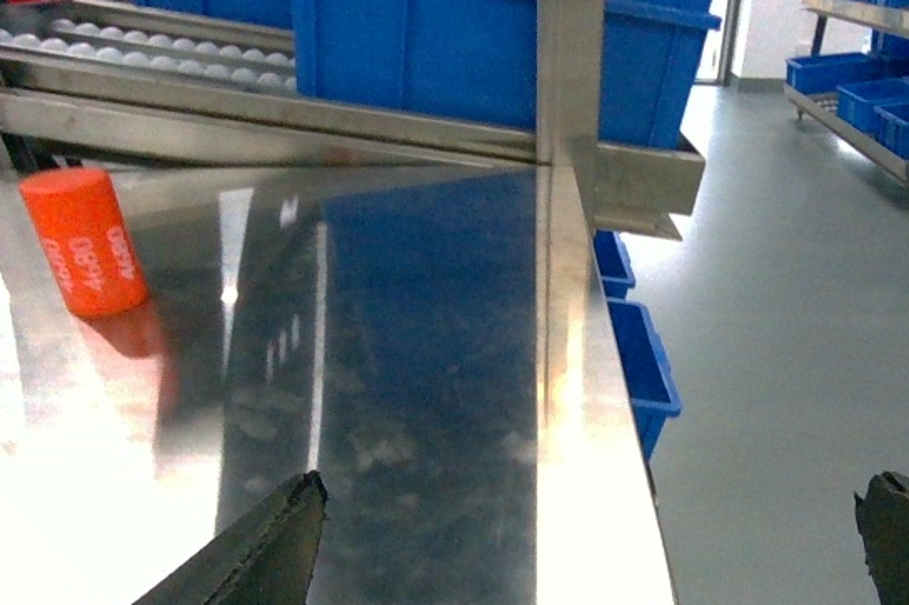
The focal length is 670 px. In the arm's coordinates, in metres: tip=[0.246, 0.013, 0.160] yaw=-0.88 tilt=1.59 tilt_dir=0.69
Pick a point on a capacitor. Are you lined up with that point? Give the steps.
Capacitor: pixel (85, 240)
Going straight down, the gripper lands: below the picture
Offset right in the picture ≈ -0.277 m
Offset up in the picture ≈ 0.297 m
Picture right, in the arm's axes = (cos(yaw), sin(yaw)) = (cos(-0.88), sin(-0.88)) = (0.637, -0.771)
Picture up, in the arm's axes = (-sin(yaw), cos(yaw)) = (0.771, 0.637)
Move = offset right · picture right + offset up · picture up = -0.277 · (0.637, -0.771) + 0.297 · (0.771, 0.637) = (0.053, 0.403) m
Target = tip + move = (0.246, 0.013) + (0.053, 0.403) = (0.299, 0.416) m
Length of the move = √(0.053² + 0.403²) = 0.406 m
Lined up (within 0.02 m)? 0.406 ≥ 0.02, so no
